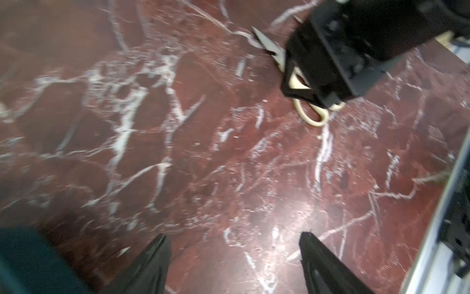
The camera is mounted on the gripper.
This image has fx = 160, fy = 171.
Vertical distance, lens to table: 0.23 m
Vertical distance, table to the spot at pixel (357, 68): 0.14 m
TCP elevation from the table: 0.13 m
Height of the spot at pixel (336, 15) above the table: 0.15 m
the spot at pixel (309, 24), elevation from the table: 0.15 m
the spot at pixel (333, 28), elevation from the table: 0.15 m
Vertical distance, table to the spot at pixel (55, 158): 0.00 m
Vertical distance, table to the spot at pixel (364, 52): 0.15 m
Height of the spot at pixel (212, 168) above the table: 0.00 m
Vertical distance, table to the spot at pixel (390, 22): 0.16 m
